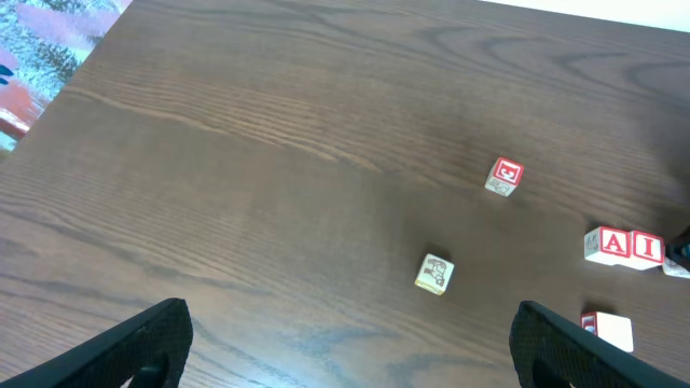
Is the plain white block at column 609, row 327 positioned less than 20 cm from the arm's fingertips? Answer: no
